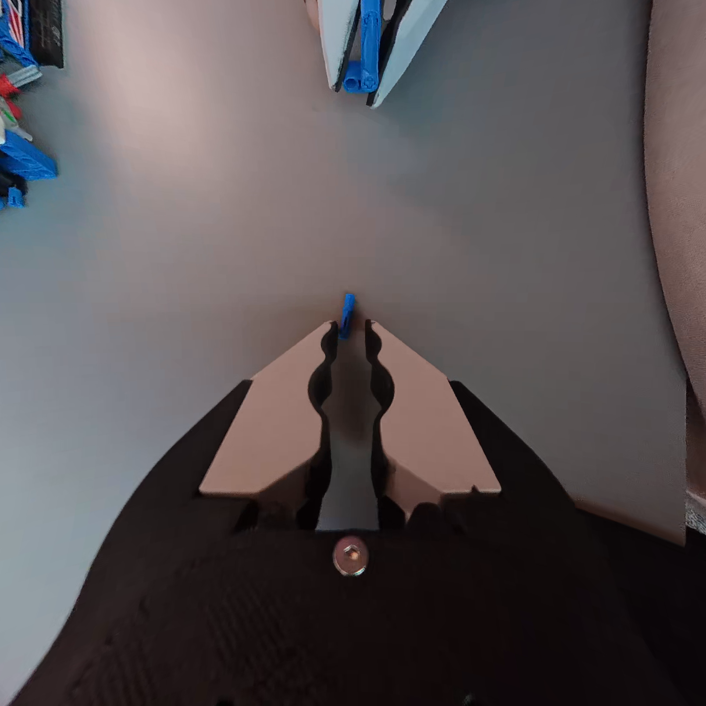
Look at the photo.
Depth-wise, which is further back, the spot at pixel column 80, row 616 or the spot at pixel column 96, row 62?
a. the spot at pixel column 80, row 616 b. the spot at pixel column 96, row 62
b
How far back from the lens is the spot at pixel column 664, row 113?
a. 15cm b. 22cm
a
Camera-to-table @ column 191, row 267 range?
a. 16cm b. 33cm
a
